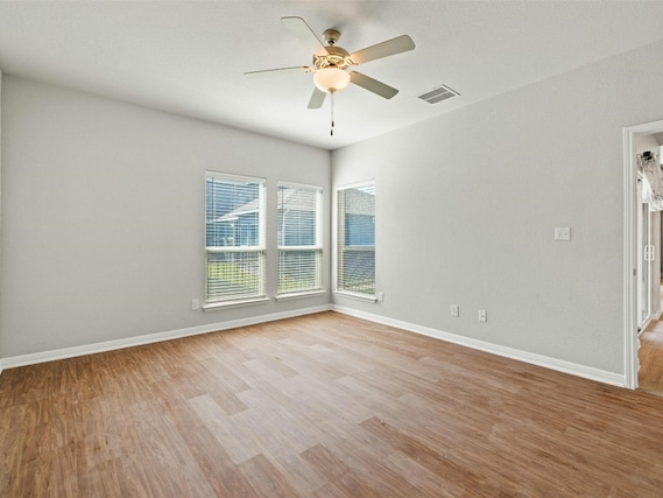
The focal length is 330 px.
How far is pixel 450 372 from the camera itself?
303cm

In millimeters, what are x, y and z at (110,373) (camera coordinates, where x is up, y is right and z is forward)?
(-1169, -2070, 3148)

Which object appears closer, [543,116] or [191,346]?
[543,116]

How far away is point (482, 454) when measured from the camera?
186 cm

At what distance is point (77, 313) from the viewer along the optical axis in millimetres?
3628

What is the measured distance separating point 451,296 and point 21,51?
482 cm

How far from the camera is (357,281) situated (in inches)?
214

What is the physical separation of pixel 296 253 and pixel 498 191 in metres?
3.18

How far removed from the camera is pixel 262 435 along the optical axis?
6.93 ft

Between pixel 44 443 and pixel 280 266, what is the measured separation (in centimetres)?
341

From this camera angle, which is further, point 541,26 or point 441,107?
point 441,107

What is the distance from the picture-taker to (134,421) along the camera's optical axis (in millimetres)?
2316

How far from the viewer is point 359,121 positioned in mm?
4338

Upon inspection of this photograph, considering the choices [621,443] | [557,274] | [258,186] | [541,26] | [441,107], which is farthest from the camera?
[258,186]

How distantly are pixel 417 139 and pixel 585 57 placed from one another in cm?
194

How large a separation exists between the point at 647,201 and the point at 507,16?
4054 mm

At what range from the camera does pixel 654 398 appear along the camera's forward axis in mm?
2444

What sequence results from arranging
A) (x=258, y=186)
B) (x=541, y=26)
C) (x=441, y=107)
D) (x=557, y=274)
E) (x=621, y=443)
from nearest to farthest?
(x=621, y=443) → (x=541, y=26) → (x=557, y=274) → (x=441, y=107) → (x=258, y=186)

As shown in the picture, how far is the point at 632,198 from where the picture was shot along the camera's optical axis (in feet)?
8.58

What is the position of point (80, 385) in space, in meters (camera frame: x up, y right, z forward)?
(-1.17, -2.15, 2.90)

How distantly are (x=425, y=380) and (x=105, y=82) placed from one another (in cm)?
425

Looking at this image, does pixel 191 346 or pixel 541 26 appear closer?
pixel 541 26

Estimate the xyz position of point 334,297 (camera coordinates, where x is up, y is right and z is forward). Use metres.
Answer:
(-0.87, 0.07, 5.78)
